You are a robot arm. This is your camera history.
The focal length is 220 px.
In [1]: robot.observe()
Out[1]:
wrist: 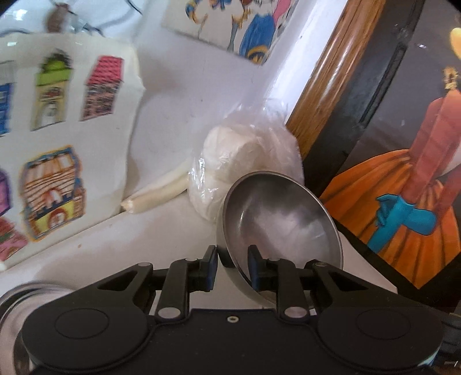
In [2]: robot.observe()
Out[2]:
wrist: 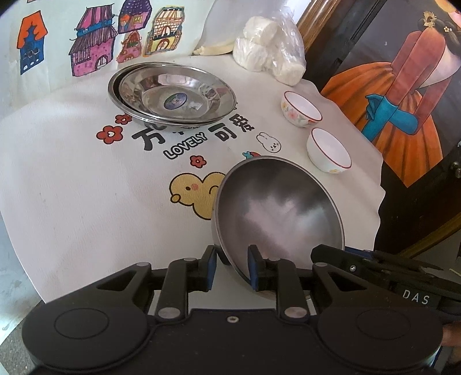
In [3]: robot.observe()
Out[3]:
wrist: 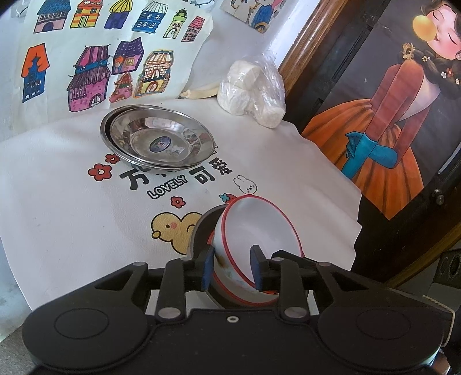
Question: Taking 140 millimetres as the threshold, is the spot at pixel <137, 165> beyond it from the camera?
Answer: yes

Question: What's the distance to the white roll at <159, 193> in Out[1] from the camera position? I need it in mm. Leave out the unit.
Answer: 302

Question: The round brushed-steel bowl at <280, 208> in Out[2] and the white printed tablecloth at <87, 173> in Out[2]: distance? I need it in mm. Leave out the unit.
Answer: 190

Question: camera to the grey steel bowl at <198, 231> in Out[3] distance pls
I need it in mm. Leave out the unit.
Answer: 178

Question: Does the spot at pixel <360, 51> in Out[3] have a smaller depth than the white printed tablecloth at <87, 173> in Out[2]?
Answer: no

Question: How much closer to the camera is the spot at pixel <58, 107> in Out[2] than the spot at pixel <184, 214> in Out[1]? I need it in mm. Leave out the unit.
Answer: 129

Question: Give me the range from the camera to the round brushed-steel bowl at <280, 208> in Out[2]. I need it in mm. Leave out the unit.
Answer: 197

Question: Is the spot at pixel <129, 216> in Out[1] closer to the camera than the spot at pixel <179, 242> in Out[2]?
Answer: no

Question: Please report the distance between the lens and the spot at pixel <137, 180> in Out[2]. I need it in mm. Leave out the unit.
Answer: 194

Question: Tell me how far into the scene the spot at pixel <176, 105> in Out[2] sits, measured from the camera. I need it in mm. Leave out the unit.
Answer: 266

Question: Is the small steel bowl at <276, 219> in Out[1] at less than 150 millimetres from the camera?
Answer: no

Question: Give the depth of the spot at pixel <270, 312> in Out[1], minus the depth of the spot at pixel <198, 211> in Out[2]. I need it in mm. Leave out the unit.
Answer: -143

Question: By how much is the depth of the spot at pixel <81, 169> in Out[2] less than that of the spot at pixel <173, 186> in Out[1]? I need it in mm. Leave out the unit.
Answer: 148

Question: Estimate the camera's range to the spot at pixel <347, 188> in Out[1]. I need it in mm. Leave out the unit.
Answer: 641

